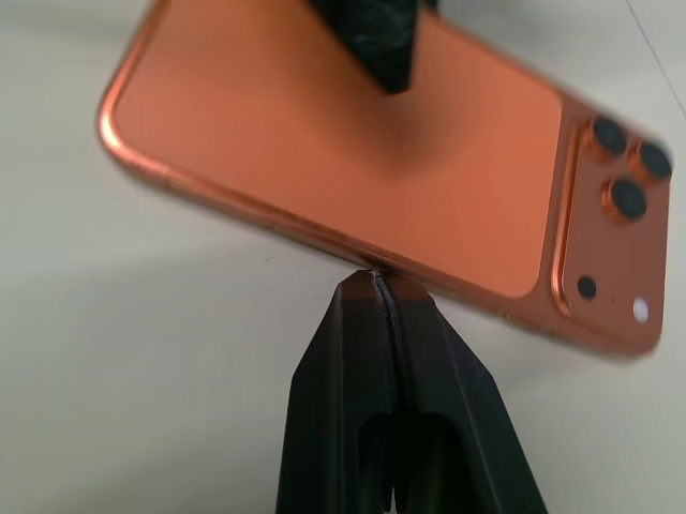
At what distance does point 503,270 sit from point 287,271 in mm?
51

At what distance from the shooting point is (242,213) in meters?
0.086

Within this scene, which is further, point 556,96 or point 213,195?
point 556,96

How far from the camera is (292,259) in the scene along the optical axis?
9.6 centimetres

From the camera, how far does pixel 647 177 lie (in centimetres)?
12.7

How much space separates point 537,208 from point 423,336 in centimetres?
6.1

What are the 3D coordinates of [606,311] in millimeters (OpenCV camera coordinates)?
(69, 14, 108)

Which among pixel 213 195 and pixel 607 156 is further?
pixel 607 156

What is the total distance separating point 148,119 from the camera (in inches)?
3.25

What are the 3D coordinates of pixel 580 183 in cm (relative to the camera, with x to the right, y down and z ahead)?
(6.7, -2.0, 11.6)

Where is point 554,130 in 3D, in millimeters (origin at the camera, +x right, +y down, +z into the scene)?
(62, -36, 119)

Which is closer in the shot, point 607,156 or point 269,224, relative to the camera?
point 269,224

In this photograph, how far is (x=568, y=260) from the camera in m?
0.106

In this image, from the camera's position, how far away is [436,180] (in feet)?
0.325

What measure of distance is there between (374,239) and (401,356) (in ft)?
0.106

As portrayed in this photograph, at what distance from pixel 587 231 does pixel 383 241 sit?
60mm

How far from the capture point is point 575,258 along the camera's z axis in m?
0.107

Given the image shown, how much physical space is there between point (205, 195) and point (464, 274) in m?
0.060

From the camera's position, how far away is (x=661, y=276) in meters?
0.123

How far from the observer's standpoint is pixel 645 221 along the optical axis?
124 mm

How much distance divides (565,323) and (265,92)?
0.294 ft
